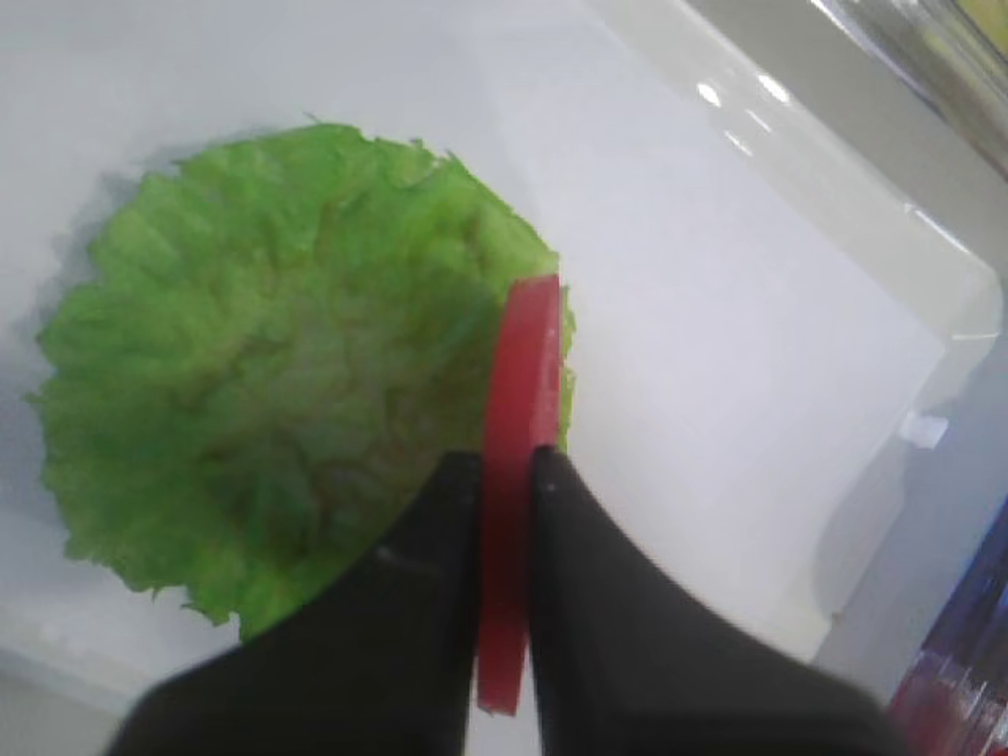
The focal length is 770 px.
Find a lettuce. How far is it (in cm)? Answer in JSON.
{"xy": [271, 355], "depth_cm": 17.0}
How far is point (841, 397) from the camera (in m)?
0.240
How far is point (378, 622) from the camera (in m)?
0.070
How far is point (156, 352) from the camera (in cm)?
16.4
